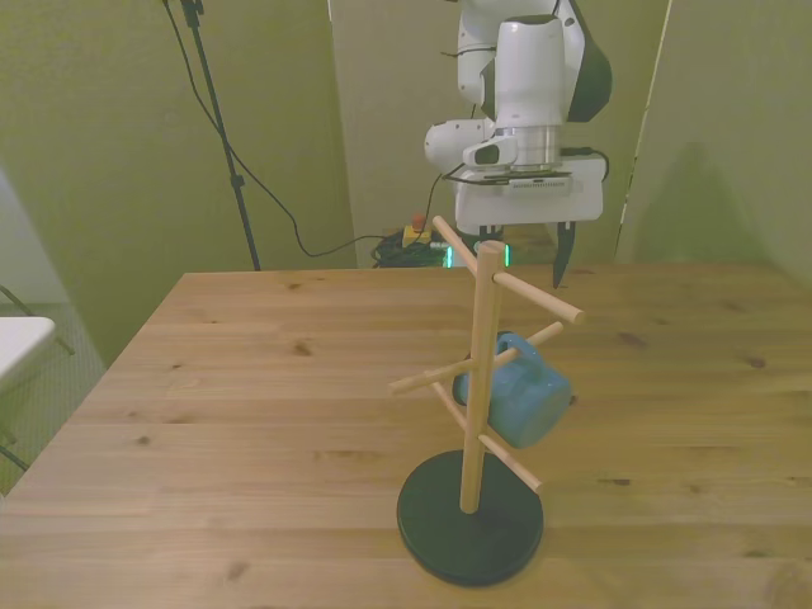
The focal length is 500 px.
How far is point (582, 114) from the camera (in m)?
0.701
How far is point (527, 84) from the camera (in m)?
0.601
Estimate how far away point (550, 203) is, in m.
0.670
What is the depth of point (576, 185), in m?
0.663
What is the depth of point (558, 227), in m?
0.687
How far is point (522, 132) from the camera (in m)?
0.620
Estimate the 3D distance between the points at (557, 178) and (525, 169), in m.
0.048
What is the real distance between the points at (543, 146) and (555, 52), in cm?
10.6
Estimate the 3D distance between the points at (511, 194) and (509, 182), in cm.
1.7
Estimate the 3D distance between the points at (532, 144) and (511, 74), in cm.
8.5
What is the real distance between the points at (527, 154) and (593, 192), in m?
0.109
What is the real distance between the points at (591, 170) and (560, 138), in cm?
6.1
